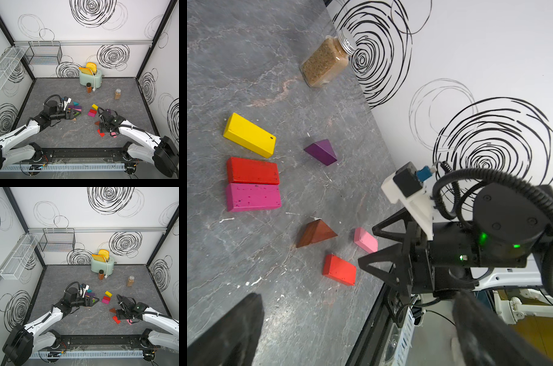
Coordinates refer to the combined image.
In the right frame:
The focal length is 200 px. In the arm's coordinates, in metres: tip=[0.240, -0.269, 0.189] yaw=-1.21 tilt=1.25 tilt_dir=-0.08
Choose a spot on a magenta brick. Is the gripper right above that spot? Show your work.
Magenta brick: pixel (253, 197)
Spot straight below the gripper: (202, 312)
Gap right in the picture ~ 0.010 m
Gap up in the picture ~ 0.112 m
Picture right, in the arm's axes = (cos(yaw), sin(yaw)) = (cos(-1.21), sin(-1.21)) = (0.353, -0.936)
Picture up, in the arm's axes = (-sin(yaw), cos(yaw)) = (0.936, 0.353)
Move = gap right * picture right + gap up * picture up = 0.010 * (0.353, -0.936) + 0.112 * (0.936, 0.353) = (0.108, 0.030) m
Goal = tip + move = (0.240, -0.269) + (0.108, 0.030) = (0.348, -0.239) m
Distance to move = sqrt(0.108**2 + 0.030**2) = 0.112 m
Lined up (within 0.02 m)? 0.112 >= 0.02, so no
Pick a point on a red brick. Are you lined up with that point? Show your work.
Red brick: pixel (251, 171)
Spot straight below the gripper: (202, 312)
Gap right in the picture ~ -0.001 m
Gap up in the picture ~ 0.142 m
Picture right, in the arm's axes = (cos(yaw), sin(yaw)) = (cos(-1.21), sin(-1.21)) = (0.353, -0.936)
Picture up, in the arm's axes = (-sin(yaw), cos(yaw)) = (0.936, 0.353)
Move = gap right * picture right + gap up * picture up = -0.001 * (0.353, -0.936) + 0.142 * (0.936, 0.353) = (0.133, 0.051) m
Goal = tip + move = (0.240, -0.269) + (0.133, 0.051) = (0.373, -0.218) m
Distance to move = sqrt(0.133**2 + 0.051**2) = 0.142 m
Lined up (within 0.02 m)? 0.142 >= 0.02, so no
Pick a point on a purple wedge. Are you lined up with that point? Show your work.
Purple wedge: pixel (322, 152)
Spot straight below the gripper: (202, 312)
Gap right in the picture ~ 0.101 m
Gap up in the picture ~ 0.232 m
Picture right, in the arm's axes = (cos(yaw), sin(yaw)) = (cos(-1.21), sin(-1.21)) = (0.353, -0.936)
Picture up, in the arm's axes = (-sin(yaw), cos(yaw)) = (0.936, 0.353)
Move = gap right * picture right + gap up * picture up = 0.101 * (0.353, -0.936) + 0.232 * (0.936, 0.353) = (0.253, -0.013) m
Goal = tip + move = (0.240, -0.269) + (0.253, -0.013) = (0.493, -0.282) m
Distance to move = sqrt(0.253**2 + (-0.013)**2) = 0.253 m
Lined up (within 0.02 m)? 0.253 >= 0.02, so no
